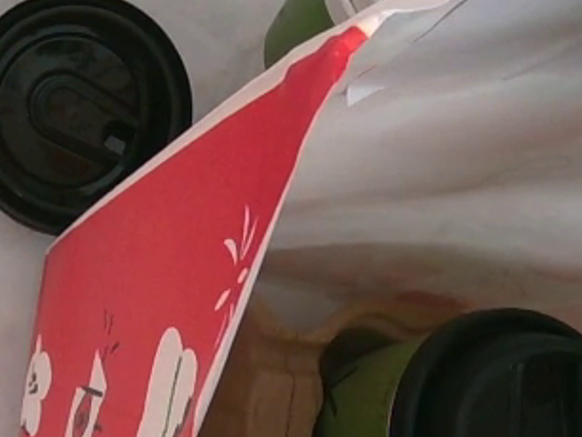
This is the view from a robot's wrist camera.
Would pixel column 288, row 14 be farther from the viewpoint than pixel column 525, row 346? Yes
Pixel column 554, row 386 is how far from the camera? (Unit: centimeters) 25.5
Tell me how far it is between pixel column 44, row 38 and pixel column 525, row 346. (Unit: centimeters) 20.5
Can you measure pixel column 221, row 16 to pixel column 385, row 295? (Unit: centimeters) 15.9
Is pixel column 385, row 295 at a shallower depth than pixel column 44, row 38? No
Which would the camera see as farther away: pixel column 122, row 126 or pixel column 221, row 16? pixel column 221, row 16
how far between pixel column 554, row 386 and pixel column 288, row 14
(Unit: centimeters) 18.4
